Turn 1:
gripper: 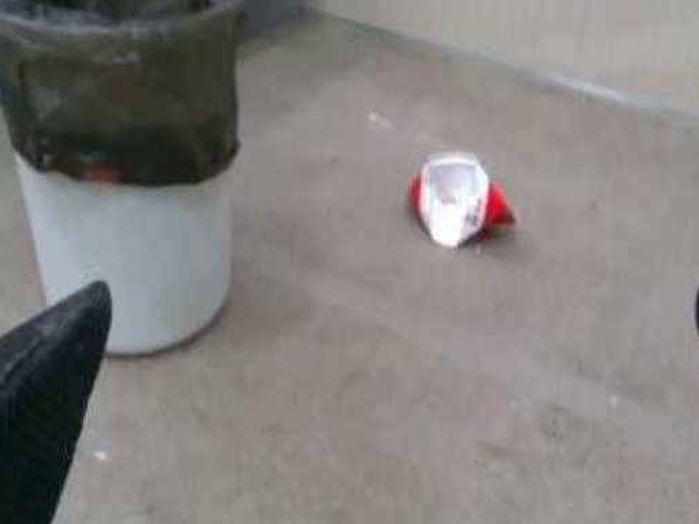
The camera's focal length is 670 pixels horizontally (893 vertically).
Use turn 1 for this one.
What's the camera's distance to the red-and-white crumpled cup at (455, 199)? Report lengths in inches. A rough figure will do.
34 inches.
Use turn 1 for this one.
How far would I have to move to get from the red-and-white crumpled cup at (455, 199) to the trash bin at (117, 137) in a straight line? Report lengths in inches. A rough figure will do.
18 inches.
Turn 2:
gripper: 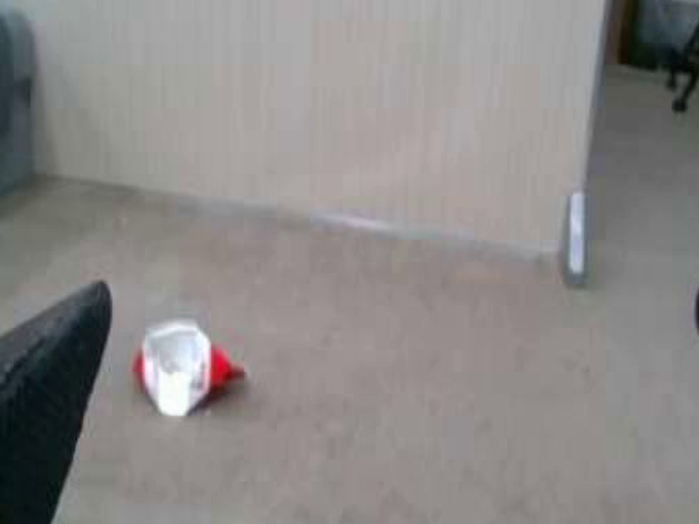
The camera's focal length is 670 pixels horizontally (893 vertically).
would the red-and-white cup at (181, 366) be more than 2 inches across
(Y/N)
Y.
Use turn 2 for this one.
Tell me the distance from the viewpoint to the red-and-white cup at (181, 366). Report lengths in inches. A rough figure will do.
33 inches.
